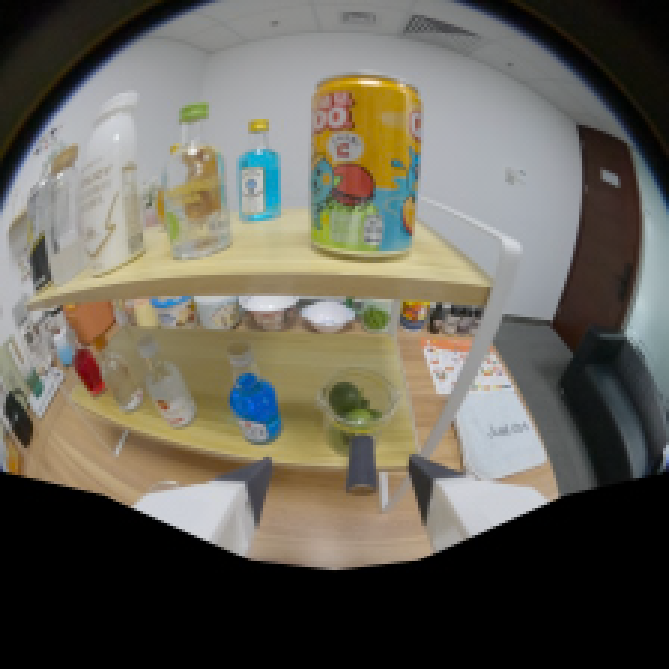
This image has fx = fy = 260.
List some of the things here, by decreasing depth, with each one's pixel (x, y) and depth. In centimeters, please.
white bowl: [321, 315], 67.7 cm
white bowl: [270, 312], 56.0 cm
green lime: [344, 395], 20.8 cm
glass pot with handle: [356, 404], 20.1 cm
clear glass bottle: [117, 377], 20.1 cm
green lime: [362, 419], 19.8 cm
clear glass bottle: [168, 392], 19.6 cm
blue liquid bottle: [255, 410], 19.2 cm
blue liquid bottle: [261, 165], 17.4 cm
two-tier wooden shelf: [276, 255], 12.4 cm
clear glass bottle: [195, 186], 10.3 cm
yellow beverage can: [365, 129], 8.0 cm

